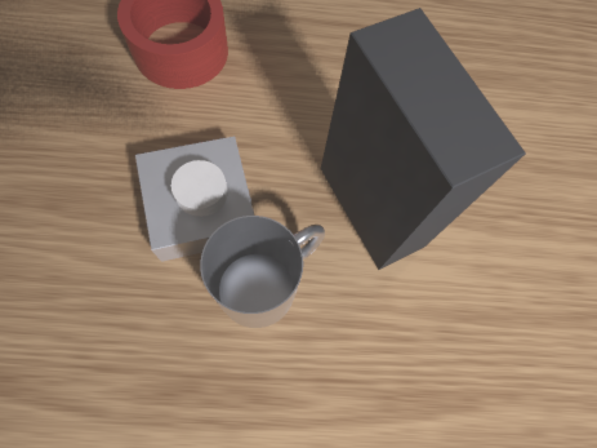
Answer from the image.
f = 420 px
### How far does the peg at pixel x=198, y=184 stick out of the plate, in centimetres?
About 1.7cm

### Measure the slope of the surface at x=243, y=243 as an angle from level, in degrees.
About 88°

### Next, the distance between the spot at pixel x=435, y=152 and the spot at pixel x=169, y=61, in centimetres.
About 28.8cm

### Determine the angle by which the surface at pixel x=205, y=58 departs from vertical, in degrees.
About 0°

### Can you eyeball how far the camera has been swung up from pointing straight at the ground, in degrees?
About 22°

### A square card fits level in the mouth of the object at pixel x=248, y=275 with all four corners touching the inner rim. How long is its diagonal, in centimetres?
About 7.0cm

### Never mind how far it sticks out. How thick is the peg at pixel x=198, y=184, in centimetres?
About 4.5cm

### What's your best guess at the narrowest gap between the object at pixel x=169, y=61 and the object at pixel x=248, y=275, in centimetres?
About 19.0cm

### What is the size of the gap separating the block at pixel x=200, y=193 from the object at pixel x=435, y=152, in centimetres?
About 7.6cm

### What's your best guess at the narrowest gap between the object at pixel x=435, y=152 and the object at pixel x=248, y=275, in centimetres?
About 4.2cm

